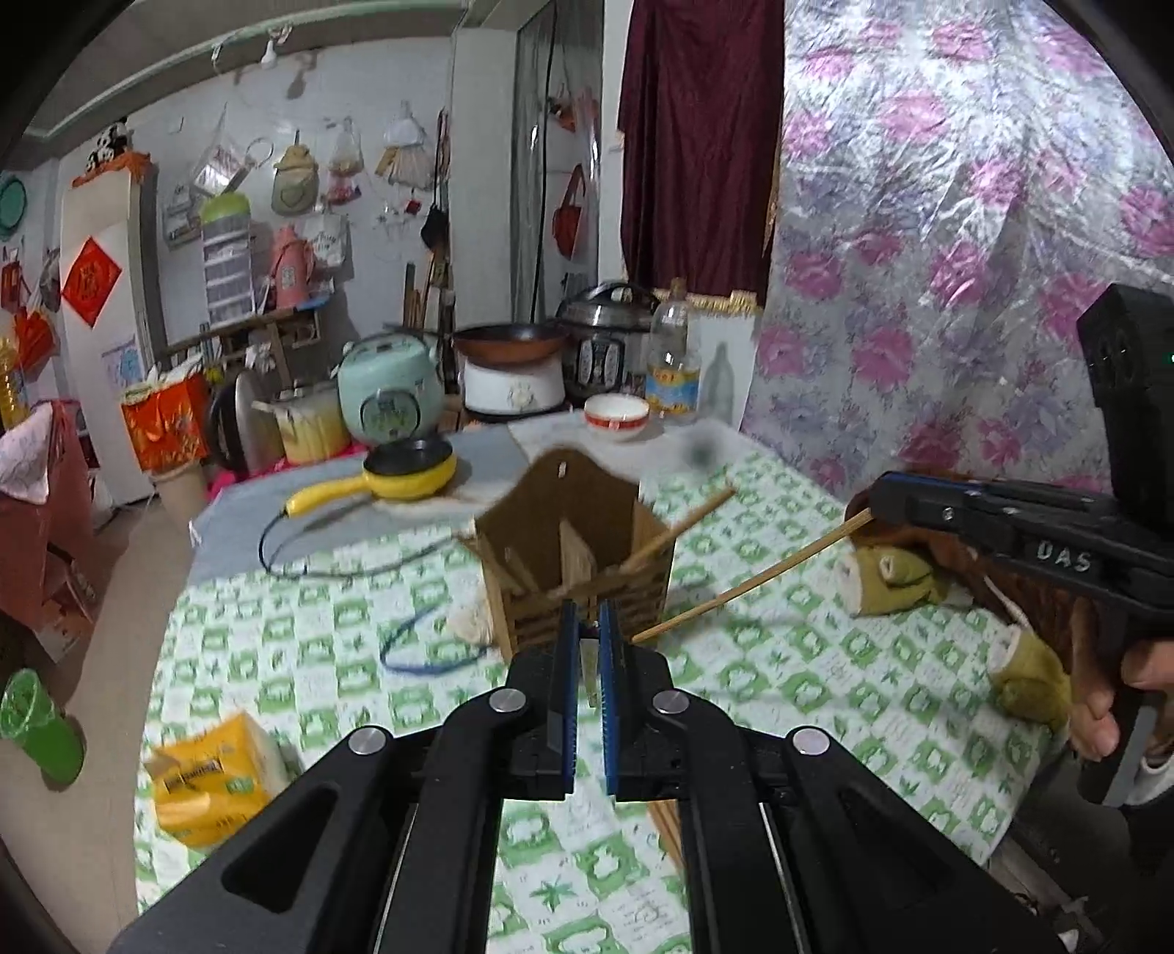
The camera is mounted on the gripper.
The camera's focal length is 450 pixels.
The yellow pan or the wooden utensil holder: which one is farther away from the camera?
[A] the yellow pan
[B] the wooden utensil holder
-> A
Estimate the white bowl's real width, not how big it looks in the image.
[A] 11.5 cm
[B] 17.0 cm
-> A
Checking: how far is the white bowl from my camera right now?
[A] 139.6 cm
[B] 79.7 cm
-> B
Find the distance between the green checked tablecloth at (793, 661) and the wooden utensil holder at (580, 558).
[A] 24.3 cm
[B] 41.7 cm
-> A
